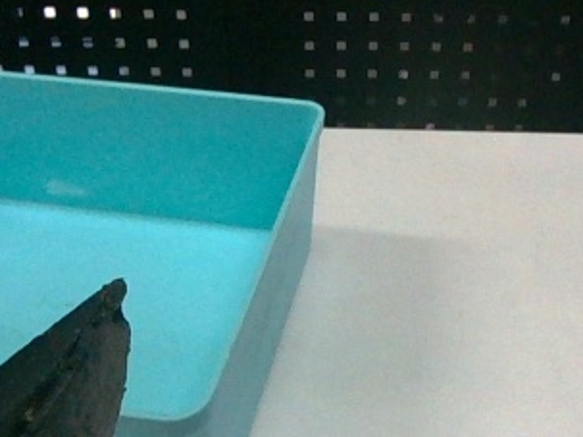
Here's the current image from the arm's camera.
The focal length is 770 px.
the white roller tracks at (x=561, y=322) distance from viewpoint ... No white roller tracks in view.
